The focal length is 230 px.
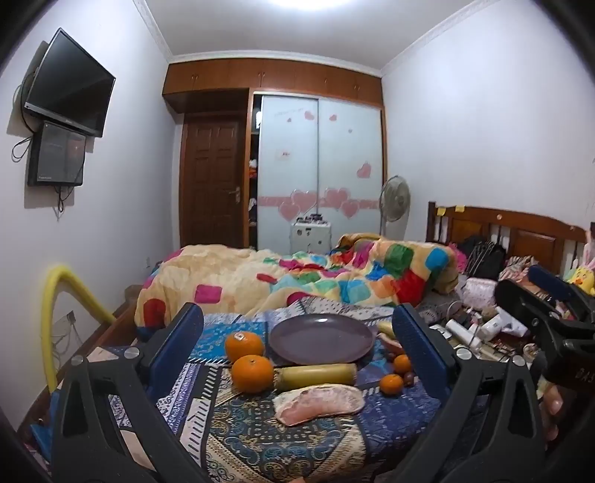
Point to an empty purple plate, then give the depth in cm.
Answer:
(320, 338), 41.7 cm

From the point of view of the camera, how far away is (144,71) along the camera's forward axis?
50.68 inches

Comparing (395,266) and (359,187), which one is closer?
(395,266)

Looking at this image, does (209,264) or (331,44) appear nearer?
(209,264)

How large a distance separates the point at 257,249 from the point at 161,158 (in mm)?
1539

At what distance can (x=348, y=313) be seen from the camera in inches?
20.40

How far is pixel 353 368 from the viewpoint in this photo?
0.920 feet

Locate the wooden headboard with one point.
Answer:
[513, 226]

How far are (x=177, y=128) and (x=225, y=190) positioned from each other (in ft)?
3.713

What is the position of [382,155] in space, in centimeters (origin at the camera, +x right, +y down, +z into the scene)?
(95.7, -96.8, 236.8)

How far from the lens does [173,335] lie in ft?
0.257

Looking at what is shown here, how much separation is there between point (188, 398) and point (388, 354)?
0.328 meters

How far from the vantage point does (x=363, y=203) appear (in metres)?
2.404

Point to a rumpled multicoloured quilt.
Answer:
[297, 279]

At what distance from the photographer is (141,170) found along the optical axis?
1694 mm

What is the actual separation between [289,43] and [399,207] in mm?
2062

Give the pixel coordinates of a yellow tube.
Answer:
(48, 303)

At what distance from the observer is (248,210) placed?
7.166ft

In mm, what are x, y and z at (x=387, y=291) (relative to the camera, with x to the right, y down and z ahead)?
(324, 186, 771)

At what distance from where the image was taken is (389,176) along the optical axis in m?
2.363

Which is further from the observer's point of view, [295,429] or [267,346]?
[267,346]
